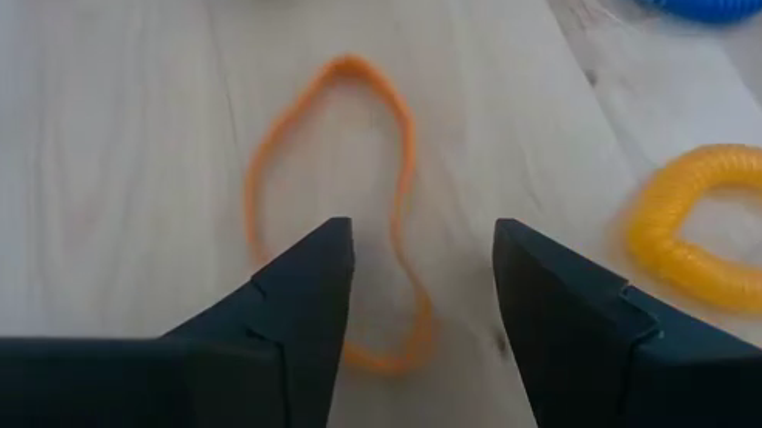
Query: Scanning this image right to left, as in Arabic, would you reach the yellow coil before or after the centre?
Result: Before
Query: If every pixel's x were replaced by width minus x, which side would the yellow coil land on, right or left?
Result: Left
